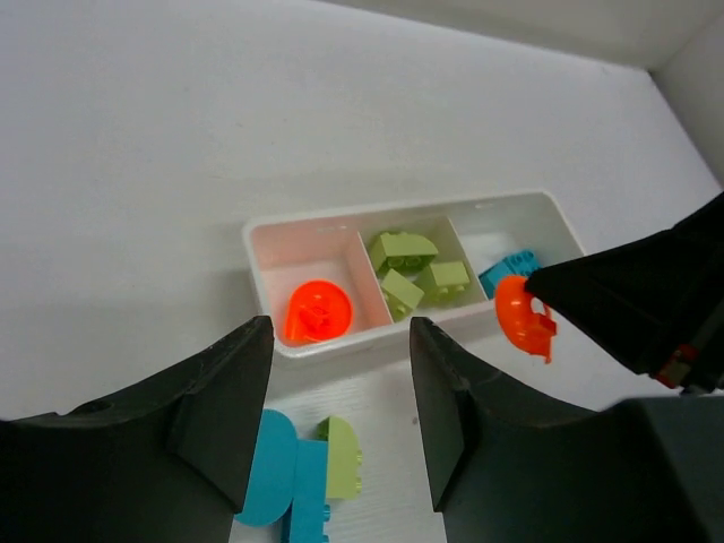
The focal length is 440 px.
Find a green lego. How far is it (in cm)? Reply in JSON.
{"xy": [342, 458], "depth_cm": 26.9}
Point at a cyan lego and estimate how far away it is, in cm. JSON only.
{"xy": [283, 475], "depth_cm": 25.4}
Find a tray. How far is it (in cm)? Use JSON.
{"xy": [339, 339], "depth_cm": 27.0}
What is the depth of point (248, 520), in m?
0.239
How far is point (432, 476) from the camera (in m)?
0.112
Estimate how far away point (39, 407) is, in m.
0.257
